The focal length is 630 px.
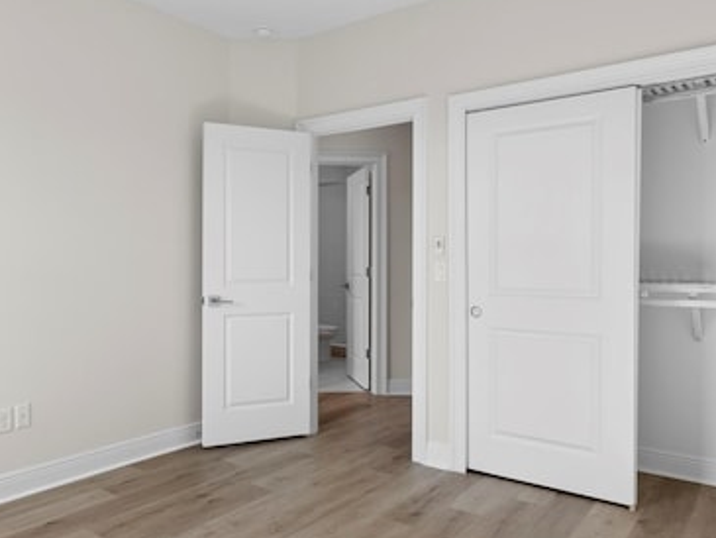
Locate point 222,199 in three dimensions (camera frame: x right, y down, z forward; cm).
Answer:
(-90, -46, 400)

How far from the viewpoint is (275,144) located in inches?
165

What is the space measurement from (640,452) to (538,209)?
1.57m

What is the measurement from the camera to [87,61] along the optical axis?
10.9 feet

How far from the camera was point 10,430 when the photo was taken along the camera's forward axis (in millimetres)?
3002

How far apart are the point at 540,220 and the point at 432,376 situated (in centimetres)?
111

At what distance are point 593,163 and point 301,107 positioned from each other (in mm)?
1960

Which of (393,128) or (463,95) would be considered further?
(393,128)

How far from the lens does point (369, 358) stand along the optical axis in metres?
5.88

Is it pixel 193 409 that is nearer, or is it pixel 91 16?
pixel 91 16

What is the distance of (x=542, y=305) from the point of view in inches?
141

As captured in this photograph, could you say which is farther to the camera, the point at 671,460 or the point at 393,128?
the point at 393,128

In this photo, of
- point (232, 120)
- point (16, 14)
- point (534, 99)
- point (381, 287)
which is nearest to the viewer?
point (16, 14)

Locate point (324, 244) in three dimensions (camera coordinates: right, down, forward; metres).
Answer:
(-0.48, -0.34, 8.48)

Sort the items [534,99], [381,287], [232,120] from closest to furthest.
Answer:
[534,99], [232,120], [381,287]

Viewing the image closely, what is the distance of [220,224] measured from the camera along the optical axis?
4.00 m

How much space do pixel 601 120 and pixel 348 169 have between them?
421 cm

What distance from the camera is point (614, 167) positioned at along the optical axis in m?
3.36

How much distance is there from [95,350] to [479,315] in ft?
7.30

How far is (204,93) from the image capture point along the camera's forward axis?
13.6 ft

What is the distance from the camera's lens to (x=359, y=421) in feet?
15.9

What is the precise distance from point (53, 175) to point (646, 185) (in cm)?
339

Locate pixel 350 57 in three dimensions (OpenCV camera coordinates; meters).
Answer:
(-0.07, -1.41, 4.17)
